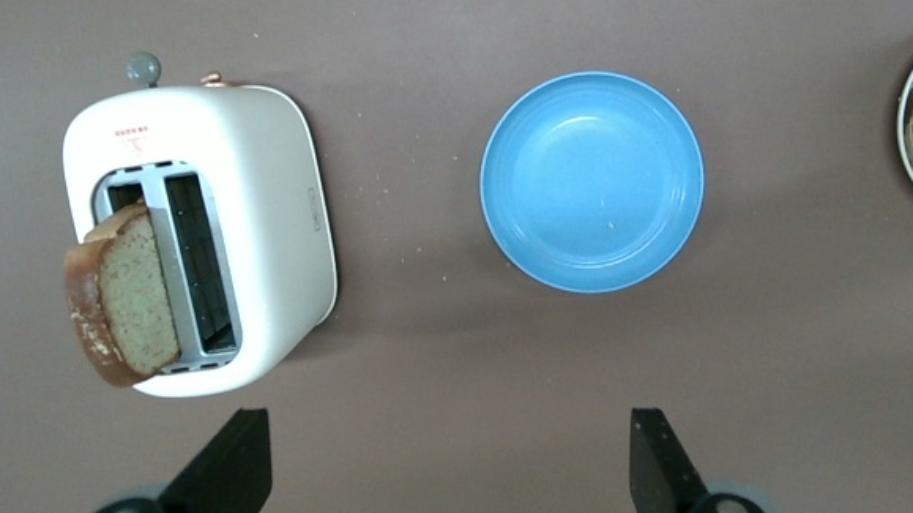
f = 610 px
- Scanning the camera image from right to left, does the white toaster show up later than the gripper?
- Yes
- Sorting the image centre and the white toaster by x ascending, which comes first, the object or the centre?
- The object
